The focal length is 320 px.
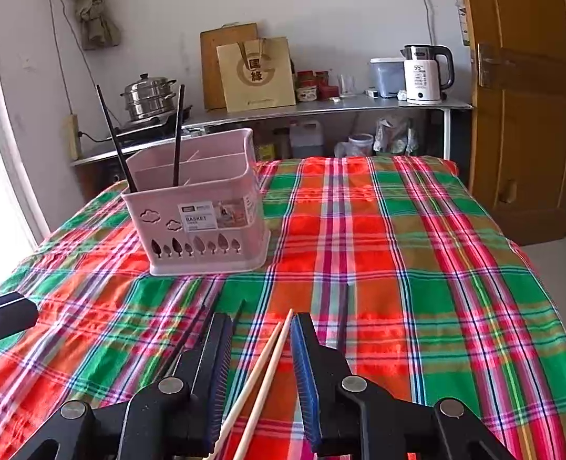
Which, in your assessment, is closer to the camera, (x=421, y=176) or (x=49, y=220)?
(x=421, y=176)

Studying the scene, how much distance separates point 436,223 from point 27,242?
1705 mm

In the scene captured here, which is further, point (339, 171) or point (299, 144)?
point (299, 144)

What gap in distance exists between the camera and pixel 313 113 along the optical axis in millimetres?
1162

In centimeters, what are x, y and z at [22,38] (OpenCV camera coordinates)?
(-116.1, -90.4, 91.5)

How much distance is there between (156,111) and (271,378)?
144.9 centimetres

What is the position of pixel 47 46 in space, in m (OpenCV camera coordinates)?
(-1.117, -0.921, 1.070)

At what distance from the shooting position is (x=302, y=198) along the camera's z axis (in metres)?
0.505

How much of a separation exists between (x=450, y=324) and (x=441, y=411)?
0.702 feet

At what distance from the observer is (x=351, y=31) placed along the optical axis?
4.490 ft

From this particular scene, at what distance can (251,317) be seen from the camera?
293 mm

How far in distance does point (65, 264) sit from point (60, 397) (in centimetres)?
26.3

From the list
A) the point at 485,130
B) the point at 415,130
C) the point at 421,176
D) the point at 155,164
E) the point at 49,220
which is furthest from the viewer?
the point at 415,130

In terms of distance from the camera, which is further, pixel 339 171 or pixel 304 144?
pixel 304 144

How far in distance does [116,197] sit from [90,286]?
0.341 meters

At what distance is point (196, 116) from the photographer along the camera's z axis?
1.462 metres

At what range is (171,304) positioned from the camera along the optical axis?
1.052 feet

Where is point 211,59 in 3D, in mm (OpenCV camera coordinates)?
(-355, -882, 1477)

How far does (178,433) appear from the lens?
0.199 ft

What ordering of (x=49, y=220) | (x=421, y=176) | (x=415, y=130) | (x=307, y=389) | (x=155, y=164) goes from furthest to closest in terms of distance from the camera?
(x=415, y=130) → (x=49, y=220) → (x=421, y=176) → (x=155, y=164) → (x=307, y=389)

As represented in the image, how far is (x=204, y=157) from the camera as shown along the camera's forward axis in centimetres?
39.2

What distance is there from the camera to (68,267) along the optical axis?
0.406 metres

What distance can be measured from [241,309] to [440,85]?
119.1cm
